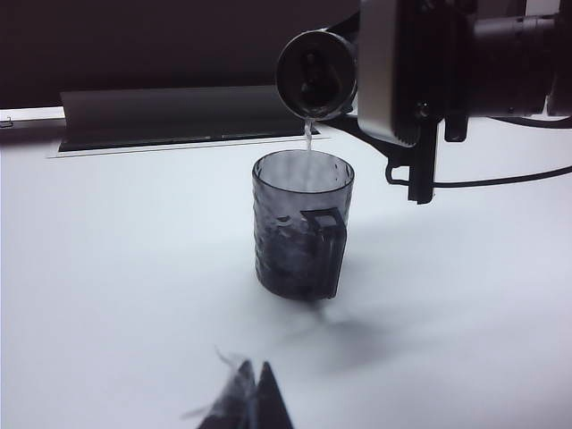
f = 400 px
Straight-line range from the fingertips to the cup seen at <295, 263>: 21 centimeters.
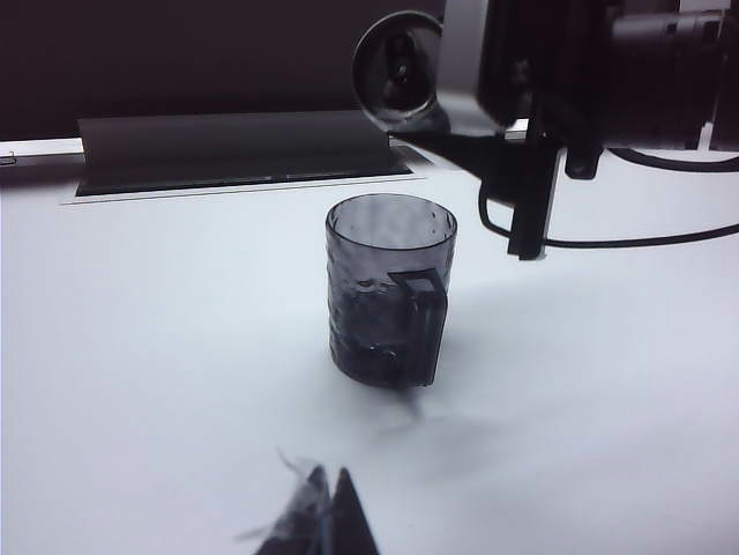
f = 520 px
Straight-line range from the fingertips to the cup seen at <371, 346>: 21 centimeters.
